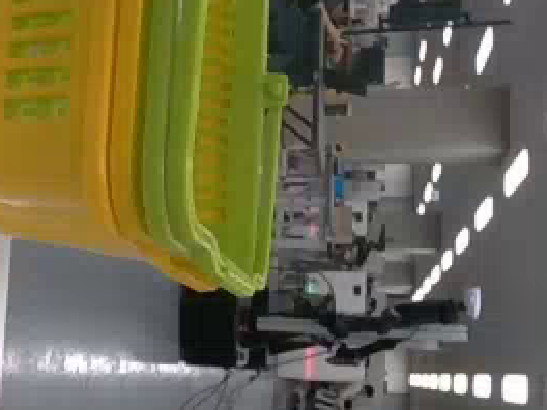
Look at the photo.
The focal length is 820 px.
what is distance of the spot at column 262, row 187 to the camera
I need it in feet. Maybe 1.8 feet.
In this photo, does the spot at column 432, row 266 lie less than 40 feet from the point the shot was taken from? Yep.
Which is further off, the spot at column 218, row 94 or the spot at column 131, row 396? The spot at column 131, row 396 is more distant.
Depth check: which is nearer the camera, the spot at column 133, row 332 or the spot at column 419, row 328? the spot at column 133, row 332
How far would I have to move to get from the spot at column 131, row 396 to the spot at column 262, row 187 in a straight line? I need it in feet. Around 10.7 feet.
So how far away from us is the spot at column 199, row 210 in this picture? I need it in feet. It's about 1.8 feet away.
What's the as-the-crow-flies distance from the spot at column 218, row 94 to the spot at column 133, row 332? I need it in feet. Best guess: 10.4 feet.
